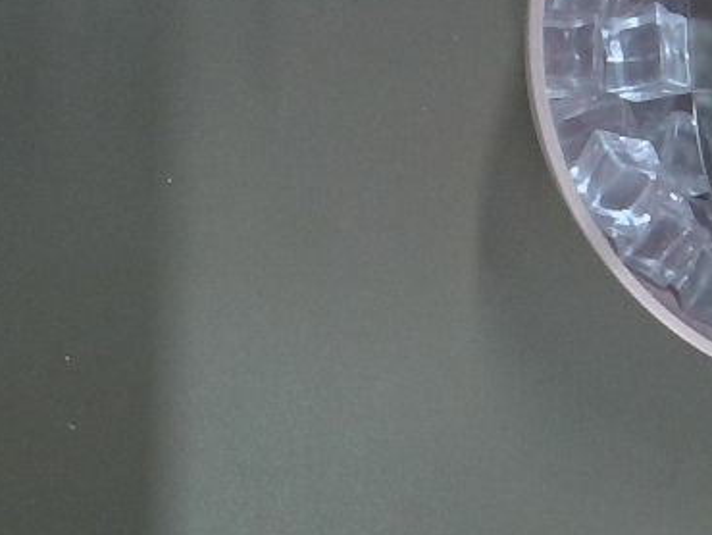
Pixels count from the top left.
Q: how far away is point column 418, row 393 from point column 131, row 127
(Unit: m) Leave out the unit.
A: 0.143
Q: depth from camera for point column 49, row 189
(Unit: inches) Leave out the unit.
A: 12.6
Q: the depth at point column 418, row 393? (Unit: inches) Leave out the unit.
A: 13.2
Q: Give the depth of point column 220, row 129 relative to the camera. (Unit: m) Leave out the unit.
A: 0.319
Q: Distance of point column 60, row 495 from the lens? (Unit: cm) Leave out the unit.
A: 33.4
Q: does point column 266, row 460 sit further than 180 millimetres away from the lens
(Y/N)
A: Y
